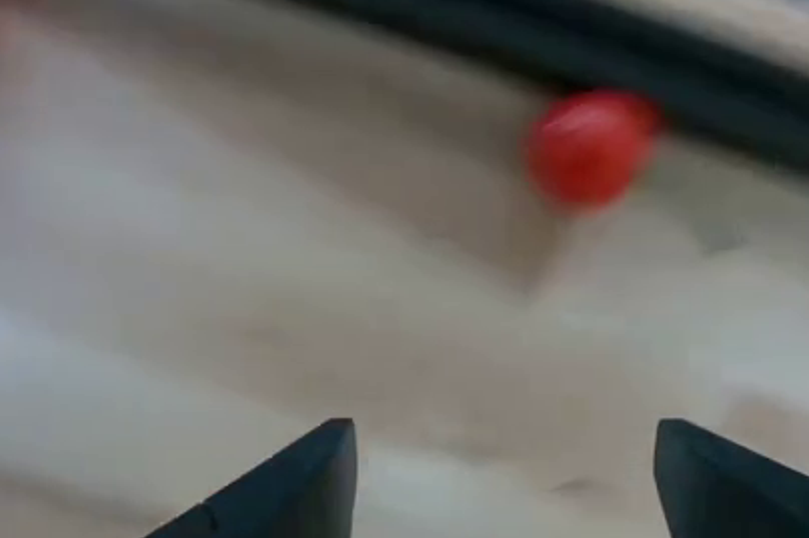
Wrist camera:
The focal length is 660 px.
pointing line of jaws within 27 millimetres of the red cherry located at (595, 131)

nope

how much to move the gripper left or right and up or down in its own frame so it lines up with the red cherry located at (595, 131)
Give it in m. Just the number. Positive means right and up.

(0.020, 0.048)

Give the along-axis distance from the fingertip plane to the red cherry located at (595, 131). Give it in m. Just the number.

0.058

